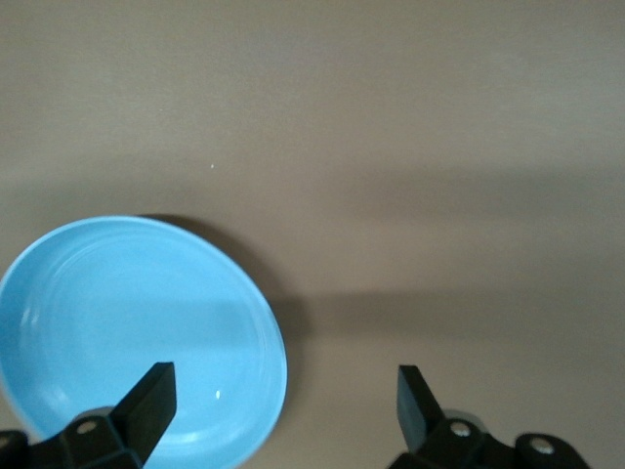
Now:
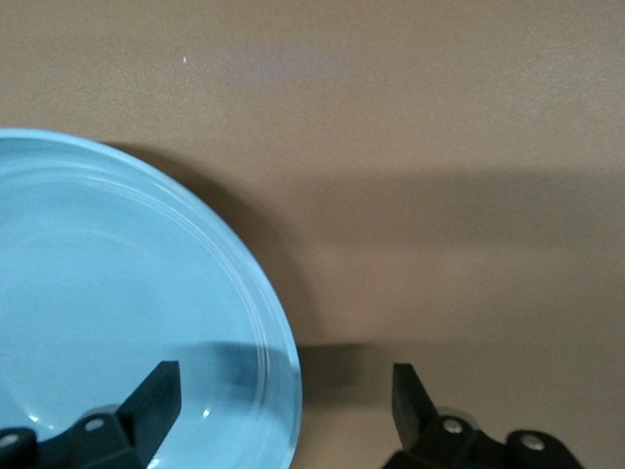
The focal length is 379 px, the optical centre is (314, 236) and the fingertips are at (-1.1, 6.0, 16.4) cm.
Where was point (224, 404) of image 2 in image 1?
[232, 385]
